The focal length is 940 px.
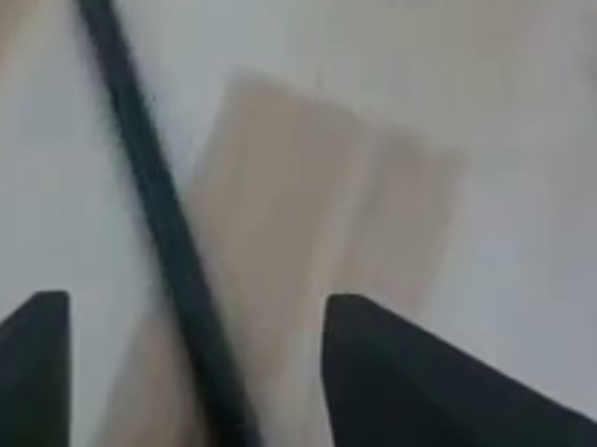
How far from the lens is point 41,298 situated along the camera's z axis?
0.102 m

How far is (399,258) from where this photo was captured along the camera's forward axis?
0.143m

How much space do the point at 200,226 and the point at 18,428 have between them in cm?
6.8

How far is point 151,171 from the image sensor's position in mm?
137

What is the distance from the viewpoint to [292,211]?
0.141 m

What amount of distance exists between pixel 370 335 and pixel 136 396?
0.046 m

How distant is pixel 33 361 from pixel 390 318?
38 mm

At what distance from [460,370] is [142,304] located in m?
0.057

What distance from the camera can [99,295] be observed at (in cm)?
13.1

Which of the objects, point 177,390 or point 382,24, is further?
point 382,24

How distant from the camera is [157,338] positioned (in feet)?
0.431

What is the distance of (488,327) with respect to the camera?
0.468ft

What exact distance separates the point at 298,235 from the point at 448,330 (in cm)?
2.5

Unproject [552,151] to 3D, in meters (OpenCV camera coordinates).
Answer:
(0.038, -0.011, 0.153)

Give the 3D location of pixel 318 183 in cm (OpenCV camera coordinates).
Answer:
(0.2, -0.6, 14.3)

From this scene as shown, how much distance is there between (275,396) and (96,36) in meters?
0.060

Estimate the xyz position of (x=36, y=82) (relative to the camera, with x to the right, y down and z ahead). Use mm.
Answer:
(-40, -22, 139)

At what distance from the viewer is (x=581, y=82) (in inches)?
6.22

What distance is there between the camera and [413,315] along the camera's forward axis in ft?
0.461
